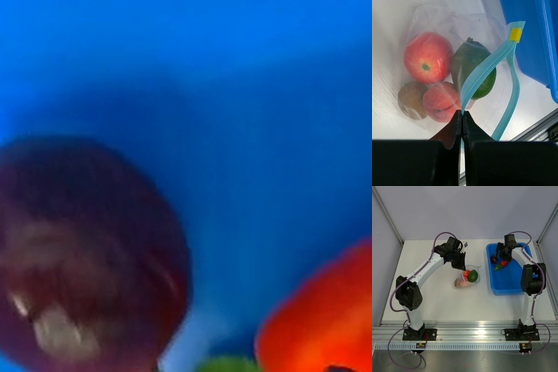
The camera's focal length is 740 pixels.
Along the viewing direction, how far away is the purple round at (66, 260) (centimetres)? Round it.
approximately 16 centimeters
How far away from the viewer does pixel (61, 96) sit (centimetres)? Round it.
approximately 20 centimeters
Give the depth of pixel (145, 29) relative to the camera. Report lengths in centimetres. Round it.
approximately 18 centimeters
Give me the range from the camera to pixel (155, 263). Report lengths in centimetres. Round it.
approximately 17 centimeters
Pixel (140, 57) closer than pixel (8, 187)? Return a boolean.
false
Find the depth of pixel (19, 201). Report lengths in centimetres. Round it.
approximately 16 centimeters
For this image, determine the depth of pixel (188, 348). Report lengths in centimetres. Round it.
approximately 21 centimeters
